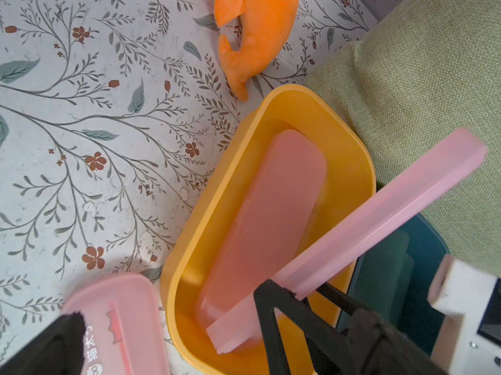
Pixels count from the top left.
How far in the gripper's pointing direction does the yellow tub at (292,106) lie beyond the fingertips? Roughly is fine.

228mm.

what's the side-to-side gap from the fingers to the yellow tub
Roughly is fine.

Right 67mm.

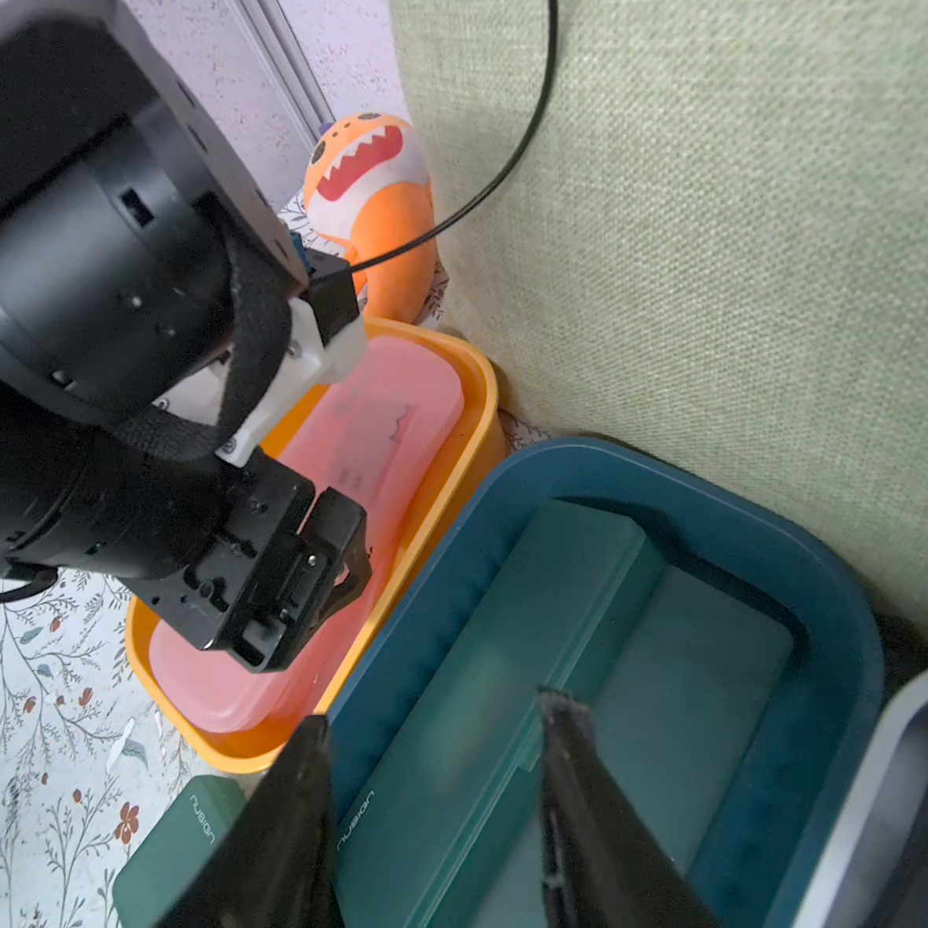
How far in the gripper's pointing direction does the pink pencil case at (364,445) lie beyond the fingertips? Roughly is fine.

218mm.

what's the side-to-side gap from the fingers to the green case at (176,851)
Roughly is fine.

Left 135mm.

